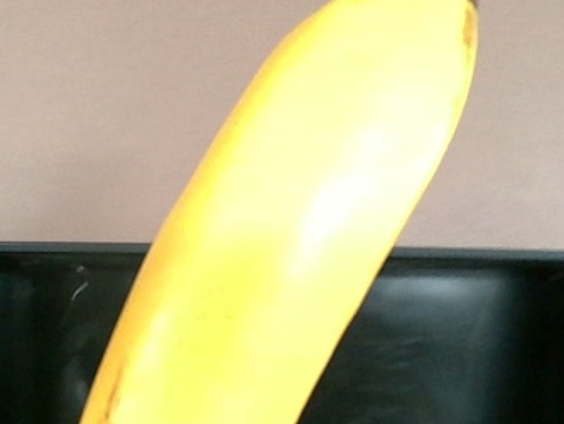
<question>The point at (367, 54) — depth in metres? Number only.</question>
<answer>0.110</answer>
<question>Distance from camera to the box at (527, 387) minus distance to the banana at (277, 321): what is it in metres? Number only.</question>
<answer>0.275</answer>
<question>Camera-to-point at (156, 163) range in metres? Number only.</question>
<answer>0.363</answer>
